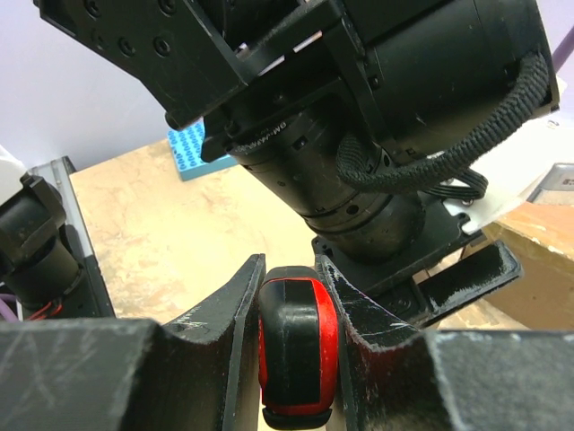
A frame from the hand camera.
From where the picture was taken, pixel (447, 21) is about 3.9in away.
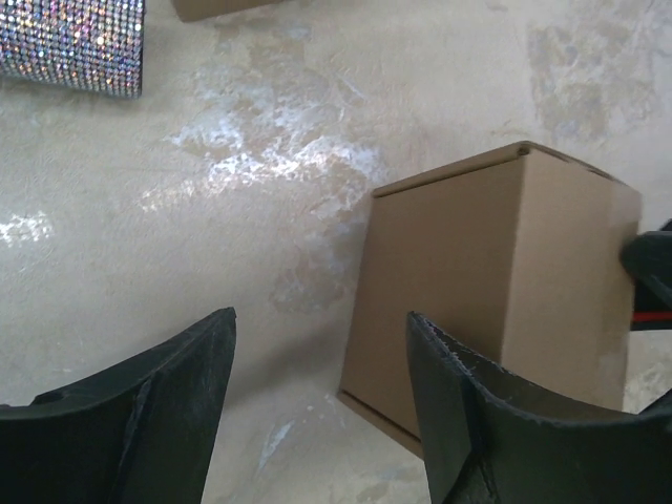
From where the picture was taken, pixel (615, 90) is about 12.1in away.
